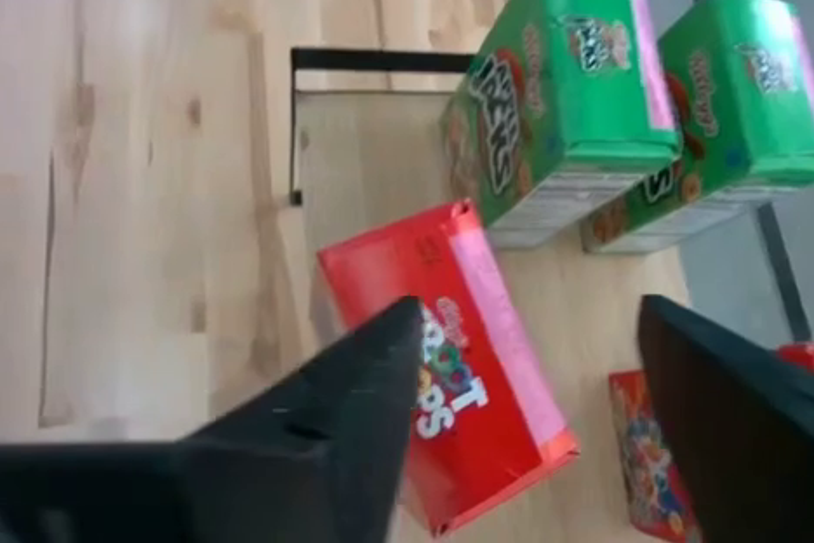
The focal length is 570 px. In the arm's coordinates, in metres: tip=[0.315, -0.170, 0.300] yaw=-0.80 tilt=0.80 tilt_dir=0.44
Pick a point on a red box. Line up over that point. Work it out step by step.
Red box: pixel (467, 362)
Where the gripper would land: (493, 354)
Offset right in the image ≈ -0.006 m
Offset up in the image ≈ -0.002 m
Image right, in the arm's axes = (cos(yaw), sin(yaw)) = (cos(-0.80), sin(-0.80)) = (0.697, -0.717)
Image up, in the arm's axes = (-sin(yaw), cos(yaw)) = (0.717, 0.697)
Move = offset right × image right + offset up × image up = -0.006 × (0.697, -0.717) + (-0.002) × (0.717, 0.697) = (-0.006, 0.003) m
Target = tip + move = (0.315, -0.170) + (-0.006, 0.003) = (0.309, -0.167) m
Length of the move = √((-0.006)² + 0.003²) = 0.007 m
Lined up before the move (within 0.02 m)? 0.007 < 0.02, so yes
